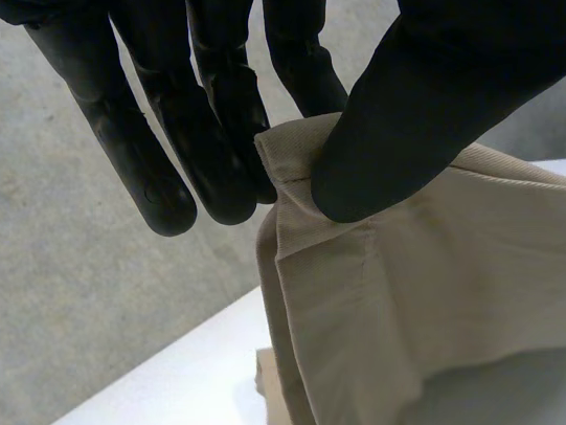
From this vantage point, how far off is point (546, 151)?
[a] 139.2 cm
[b] 65.1 cm
a
So how far is point (119, 245) from point (87, 358)?
[a] 106.5 cm
[b] 22.4 cm
[c] 48.9 cm
[d] 232.0 cm
b
distance camera point (119, 245)
[a] 18.1 cm
[b] 8.7 cm
[c] 79.0 cm
[d] 37.8 cm
c
Given point (374, 16) and point (210, 407), return the one farther from the camera.
[a] point (210, 407)
[b] point (374, 16)
b
What's the as-the-crow-flies distance from point (149, 261) to point (57, 357)?
[a] 24.1 cm
[b] 14.0 cm
a
Give the depth of point (87, 358) relative to the camera.
[a] 163.7 cm
[b] 76.8 cm
[c] 112.1 cm
b
Tell me if point (57, 357) is beyond 140 cm from the camera.
[a] Yes
[b] No
b
